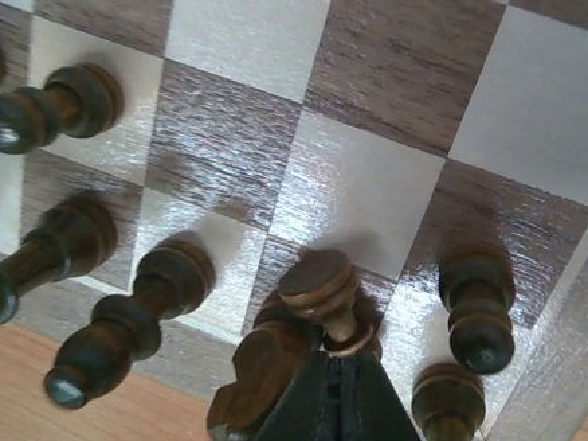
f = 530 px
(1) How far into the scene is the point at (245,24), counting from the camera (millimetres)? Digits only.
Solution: 102
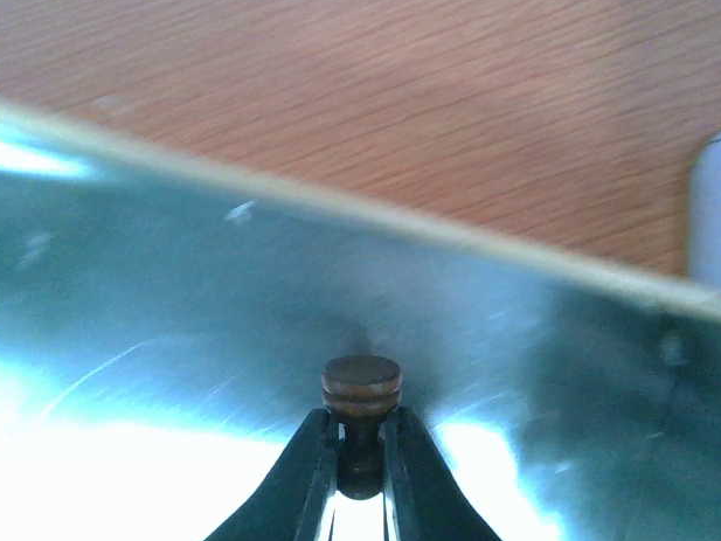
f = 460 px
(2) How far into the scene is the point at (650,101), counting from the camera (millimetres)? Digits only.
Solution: 99
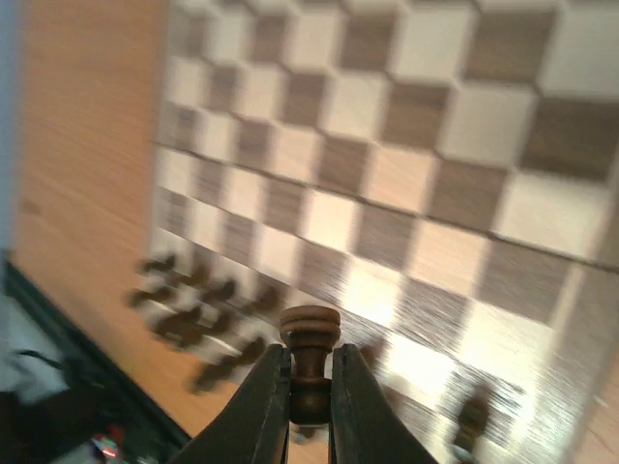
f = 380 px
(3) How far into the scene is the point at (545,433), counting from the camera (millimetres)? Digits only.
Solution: 153
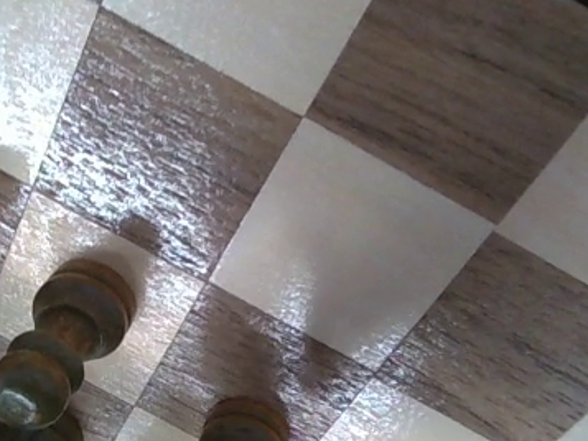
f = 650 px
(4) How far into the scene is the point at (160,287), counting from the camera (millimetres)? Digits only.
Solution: 101
